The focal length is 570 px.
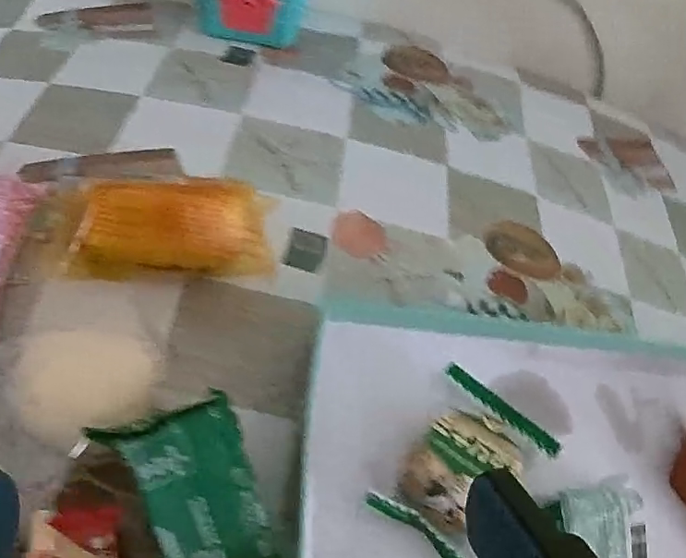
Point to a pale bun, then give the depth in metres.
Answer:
(85,379), 0.189 metres

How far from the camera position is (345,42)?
1.345ft

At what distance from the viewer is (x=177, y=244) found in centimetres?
23.8

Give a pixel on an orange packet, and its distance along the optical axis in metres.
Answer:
(168, 226), 0.235 metres

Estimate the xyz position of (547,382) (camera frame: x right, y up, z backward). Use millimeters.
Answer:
(109, -52, -281)

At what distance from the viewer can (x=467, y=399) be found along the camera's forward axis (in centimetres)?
26.2

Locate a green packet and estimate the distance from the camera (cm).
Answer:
(205, 503), 17.8 cm

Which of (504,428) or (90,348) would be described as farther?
(504,428)

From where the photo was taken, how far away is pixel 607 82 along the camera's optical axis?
453 mm

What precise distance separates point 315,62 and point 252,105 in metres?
0.073

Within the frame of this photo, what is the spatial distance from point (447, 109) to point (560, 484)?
0.856ft

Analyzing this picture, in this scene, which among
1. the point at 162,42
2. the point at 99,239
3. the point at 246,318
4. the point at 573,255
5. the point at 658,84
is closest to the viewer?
the point at 99,239

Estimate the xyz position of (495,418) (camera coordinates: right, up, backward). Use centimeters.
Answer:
(6.8, -5.9, -23.7)

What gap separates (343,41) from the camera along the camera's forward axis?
41.1 cm

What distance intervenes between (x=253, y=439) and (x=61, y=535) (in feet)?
0.301

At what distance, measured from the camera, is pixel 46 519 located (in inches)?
6.36

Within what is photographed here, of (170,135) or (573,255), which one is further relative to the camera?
(573,255)

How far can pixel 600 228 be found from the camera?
0.363 m

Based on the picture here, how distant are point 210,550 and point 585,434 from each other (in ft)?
0.646

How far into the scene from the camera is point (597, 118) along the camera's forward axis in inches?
17.02
